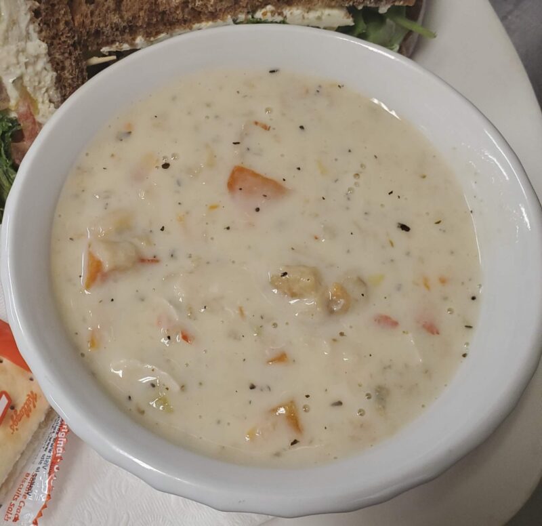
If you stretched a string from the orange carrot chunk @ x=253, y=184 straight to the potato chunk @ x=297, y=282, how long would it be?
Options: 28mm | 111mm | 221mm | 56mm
28mm

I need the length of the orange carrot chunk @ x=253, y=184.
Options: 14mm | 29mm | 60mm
14mm

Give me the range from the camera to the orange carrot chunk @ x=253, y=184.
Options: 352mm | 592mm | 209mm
209mm

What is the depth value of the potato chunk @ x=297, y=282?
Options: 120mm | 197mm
197mm

